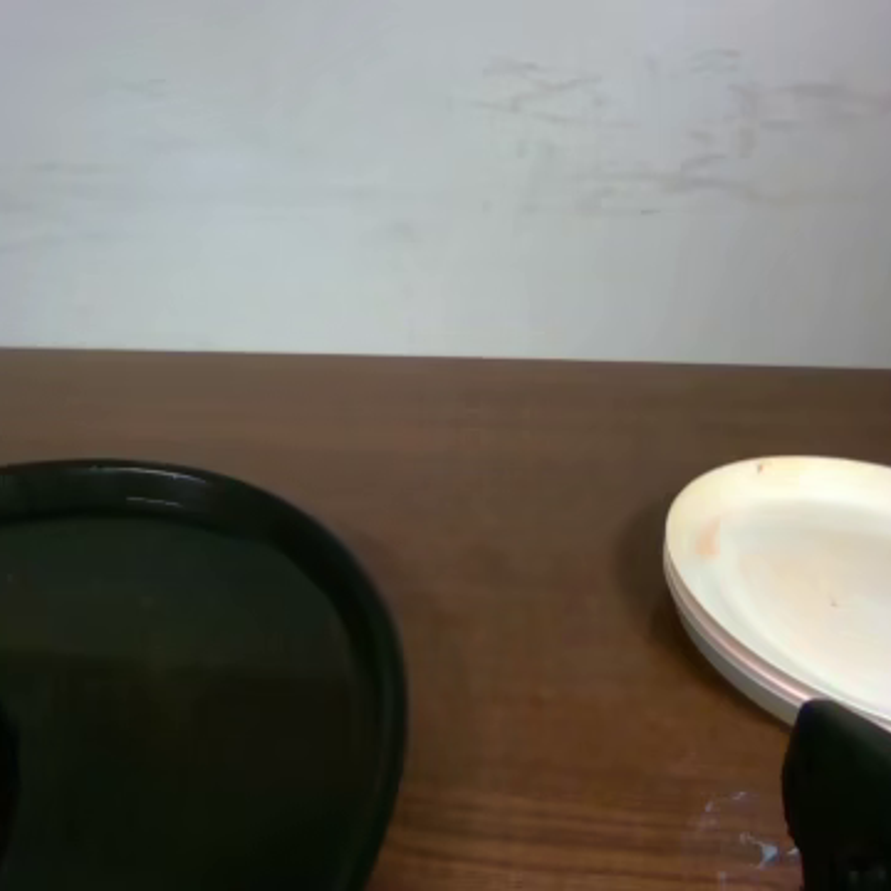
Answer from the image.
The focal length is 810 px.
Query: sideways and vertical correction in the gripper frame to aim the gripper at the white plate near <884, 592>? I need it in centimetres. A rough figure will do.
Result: It's 22 cm right and 14 cm down.
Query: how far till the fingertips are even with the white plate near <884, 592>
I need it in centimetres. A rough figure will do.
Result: Looks like 23 cm.
